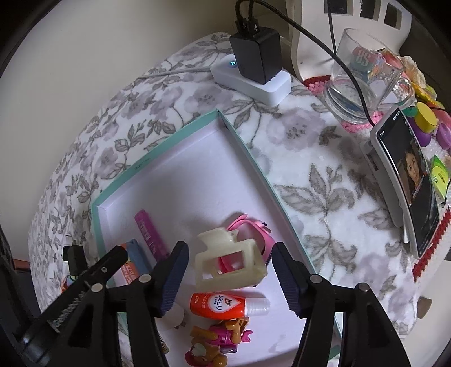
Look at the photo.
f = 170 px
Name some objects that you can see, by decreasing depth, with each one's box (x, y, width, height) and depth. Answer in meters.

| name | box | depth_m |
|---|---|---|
| white power strip | [211, 54, 80, 53] | 0.193 |
| shallow white box | [92, 110, 221, 257] | 0.193 |
| purple marker tube | [134, 209, 35, 53] | 0.174 |
| pink wristwatch | [218, 214, 58, 60] | 0.150 |

